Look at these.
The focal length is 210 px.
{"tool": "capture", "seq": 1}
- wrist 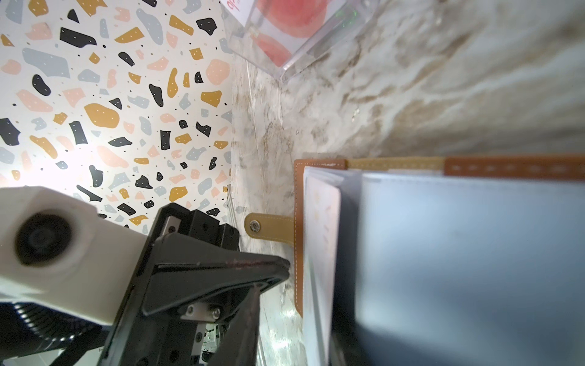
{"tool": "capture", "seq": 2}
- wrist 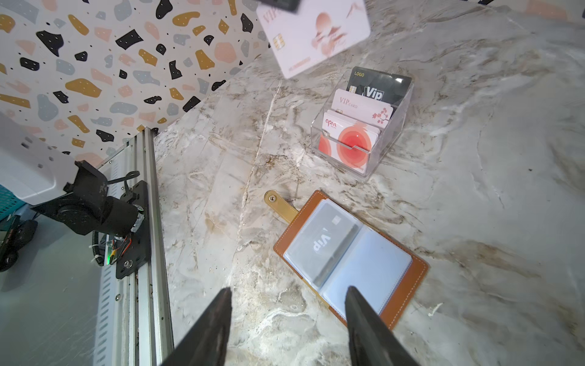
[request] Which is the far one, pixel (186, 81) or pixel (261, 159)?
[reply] pixel (186, 81)
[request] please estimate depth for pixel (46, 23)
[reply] about 417mm
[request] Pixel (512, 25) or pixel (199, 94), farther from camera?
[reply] pixel (199, 94)
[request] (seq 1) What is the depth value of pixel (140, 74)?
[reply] about 486mm
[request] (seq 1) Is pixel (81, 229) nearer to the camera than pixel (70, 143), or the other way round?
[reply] pixel (81, 229)
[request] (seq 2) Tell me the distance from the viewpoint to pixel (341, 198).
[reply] about 292mm
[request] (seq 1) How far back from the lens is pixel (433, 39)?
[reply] about 61mm
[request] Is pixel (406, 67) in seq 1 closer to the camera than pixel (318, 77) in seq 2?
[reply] yes
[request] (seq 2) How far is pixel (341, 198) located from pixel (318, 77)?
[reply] about 265mm
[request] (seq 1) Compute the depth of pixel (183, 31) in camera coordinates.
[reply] about 476mm
